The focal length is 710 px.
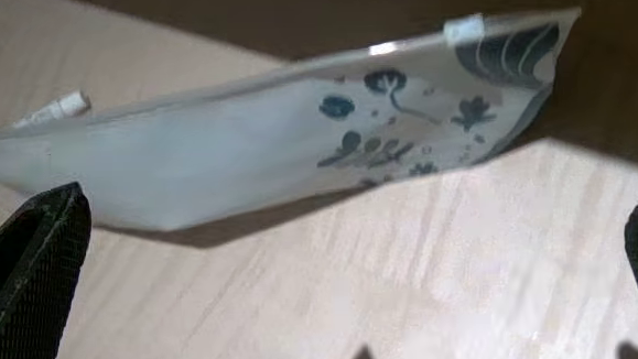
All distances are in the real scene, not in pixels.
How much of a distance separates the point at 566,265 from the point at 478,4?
0.420 feet

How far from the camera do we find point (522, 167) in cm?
30.5

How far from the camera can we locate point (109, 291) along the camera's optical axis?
34.6 centimetres

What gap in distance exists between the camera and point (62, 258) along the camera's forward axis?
0.342 feet

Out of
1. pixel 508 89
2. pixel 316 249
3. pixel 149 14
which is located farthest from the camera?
pixel 149 14

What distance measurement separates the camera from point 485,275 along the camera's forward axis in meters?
0.294

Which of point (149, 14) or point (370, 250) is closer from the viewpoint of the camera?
point (370, 250)

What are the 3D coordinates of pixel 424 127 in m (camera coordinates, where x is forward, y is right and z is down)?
(0.277, 0.040, -0.020)

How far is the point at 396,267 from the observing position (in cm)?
30.7

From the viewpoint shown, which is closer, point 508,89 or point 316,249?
point 508,89

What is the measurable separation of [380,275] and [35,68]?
9.24 inches

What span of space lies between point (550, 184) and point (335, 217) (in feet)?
0.305

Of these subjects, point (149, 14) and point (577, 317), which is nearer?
point (577, 317)

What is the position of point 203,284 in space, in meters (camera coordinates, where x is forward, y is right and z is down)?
(0.332, -0.055, 0.049)

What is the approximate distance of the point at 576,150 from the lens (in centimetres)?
30.0

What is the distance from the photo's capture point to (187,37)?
38.1 centimetres

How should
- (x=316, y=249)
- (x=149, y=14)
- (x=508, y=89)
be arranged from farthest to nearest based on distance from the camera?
(x=149, y=14)
(x=316, y=249)
(x=508, y=89)

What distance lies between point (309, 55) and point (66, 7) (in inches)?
6.11

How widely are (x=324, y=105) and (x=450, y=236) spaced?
89 millimetres

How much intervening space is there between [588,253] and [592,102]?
0.213 feet

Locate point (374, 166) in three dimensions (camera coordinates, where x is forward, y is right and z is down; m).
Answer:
(0.294, 0.022, -0.005)

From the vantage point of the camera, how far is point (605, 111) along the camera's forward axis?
30.2 centimetres

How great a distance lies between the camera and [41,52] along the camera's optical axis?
407 mm
